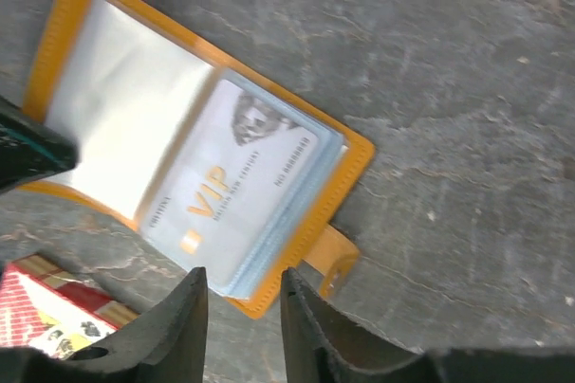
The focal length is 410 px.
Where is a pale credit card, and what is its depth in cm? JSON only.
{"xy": [246, 152], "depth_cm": 19.6}
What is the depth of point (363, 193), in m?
0.197
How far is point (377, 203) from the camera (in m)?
0.197
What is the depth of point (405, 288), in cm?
20.1
